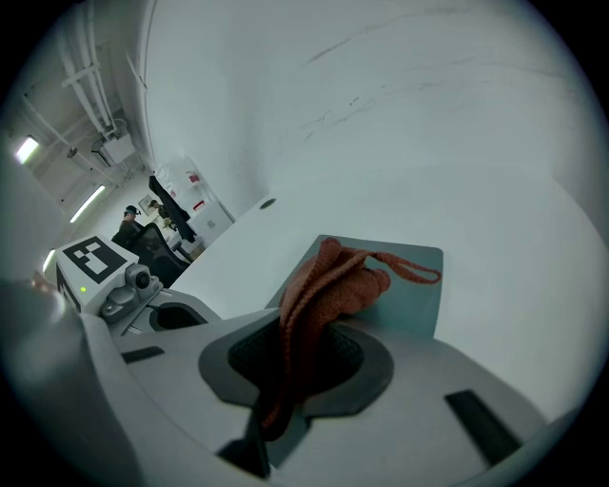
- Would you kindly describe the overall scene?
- A wide-angle view looks over a grey gripper toward a white table, where a reddish-brown fabric item lies across the gripper opening and a grey-green flat panel. On the left is a white device with a black-and-white marker, and beyond it is an office area with a black chair, people and ceiling lights. A plain white wall or panel with a few scuff marks rises behind the table.
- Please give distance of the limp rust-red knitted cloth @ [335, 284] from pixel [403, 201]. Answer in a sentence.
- The straight-line distance between the limp rust-red knitted cloth @ [335, 284] and pixel [403, 201] is 19.7 cm.
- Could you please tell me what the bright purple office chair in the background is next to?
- The office chair in the background is actually black, and it is near a person wearing dark clothing.
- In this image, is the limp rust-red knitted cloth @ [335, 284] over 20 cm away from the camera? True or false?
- false
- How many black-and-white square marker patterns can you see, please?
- Just one.
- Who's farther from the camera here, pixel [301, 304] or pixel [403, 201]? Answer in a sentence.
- Of the two, pixel [301, 304] and pixel [403, 201], the farther is pixel [403, 201].
